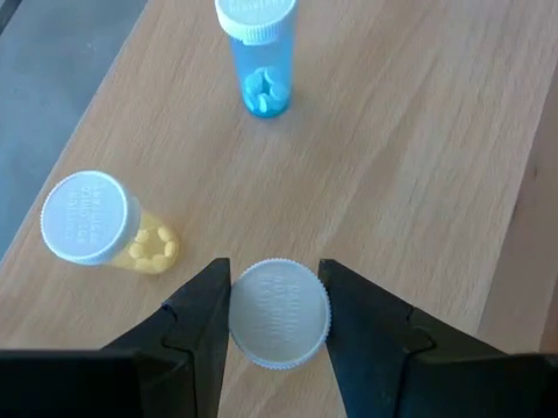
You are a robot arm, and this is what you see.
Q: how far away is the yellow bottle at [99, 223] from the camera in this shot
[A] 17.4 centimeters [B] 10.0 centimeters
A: [B] 10.0 centimeters
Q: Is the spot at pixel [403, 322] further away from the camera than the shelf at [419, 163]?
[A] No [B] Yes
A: [A] No
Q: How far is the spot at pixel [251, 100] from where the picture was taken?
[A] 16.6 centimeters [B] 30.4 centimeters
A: [A] 16.6 centimeters
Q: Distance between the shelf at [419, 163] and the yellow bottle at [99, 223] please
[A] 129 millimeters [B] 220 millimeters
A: [A] 129 millimeters
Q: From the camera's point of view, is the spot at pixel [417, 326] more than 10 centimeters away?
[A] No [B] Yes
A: [A] No
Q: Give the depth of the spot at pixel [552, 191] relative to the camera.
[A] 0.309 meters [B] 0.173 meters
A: [A] 0.309 meters
